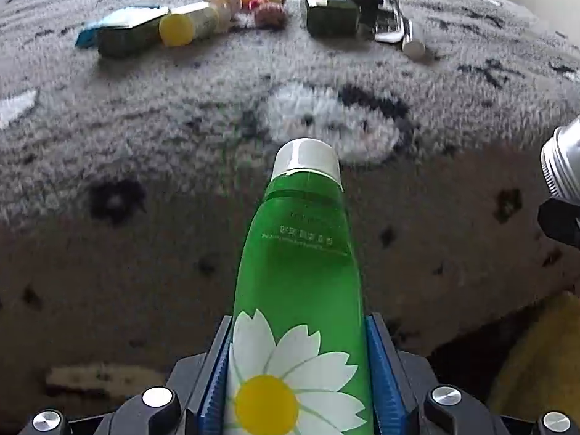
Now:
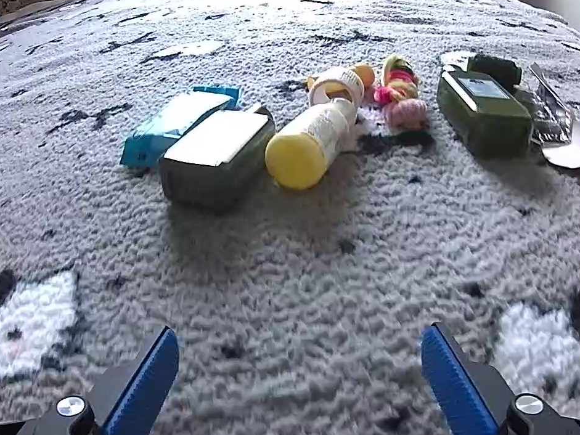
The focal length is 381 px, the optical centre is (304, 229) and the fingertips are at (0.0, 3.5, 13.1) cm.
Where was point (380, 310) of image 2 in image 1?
[202, 83]
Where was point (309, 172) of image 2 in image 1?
[183, 33]
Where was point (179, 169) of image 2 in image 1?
[105, 34]
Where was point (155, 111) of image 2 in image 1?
[100, 19]
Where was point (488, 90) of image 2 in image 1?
out of view
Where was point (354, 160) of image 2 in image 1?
[221, 37]
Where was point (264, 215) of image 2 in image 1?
[153, 56]
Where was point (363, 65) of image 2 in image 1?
out of view
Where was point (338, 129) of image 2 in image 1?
[208, 16]
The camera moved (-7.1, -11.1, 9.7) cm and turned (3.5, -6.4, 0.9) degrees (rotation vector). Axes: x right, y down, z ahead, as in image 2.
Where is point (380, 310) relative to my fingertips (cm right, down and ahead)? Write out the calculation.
In image 1: (202, 83)
Lens distortion: too large to triangulate
Depth by eye ≈ 14.3 cm
Right of the camera ≈ 3.0 cm
Down from the camera ≈ 3.2 cm
Offset = (right, down, depth) - fingertips = (3.0, 3.2, 14.3) - (0.0, 3.5, 13.1) = (3.0, -0.3, 1.2) cm
Is that point where the fingertips would close? maybe
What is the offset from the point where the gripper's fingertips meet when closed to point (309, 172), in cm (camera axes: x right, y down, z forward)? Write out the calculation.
In image 1: (183, 33)
Lens distortion: too large to triangulate
Depth by eye ≈ 18.7 cm
Right of the camera = (x - centre x) · depth / focal length = (309 - 304) · 18.7 / 381 = 0.2 cm
Down from the camera = (y - centre y) · depth / focal length = (172 - 229) · 18.7 / 381 = -2.8 cm
Offset = (right, down, depth) - fingertips = (0.2, -2.8, 18.7) - (0.0, 3.5, 13.1) = (0.2, -6.3, 5.6) cm
Is that point where the fingertips would close? no
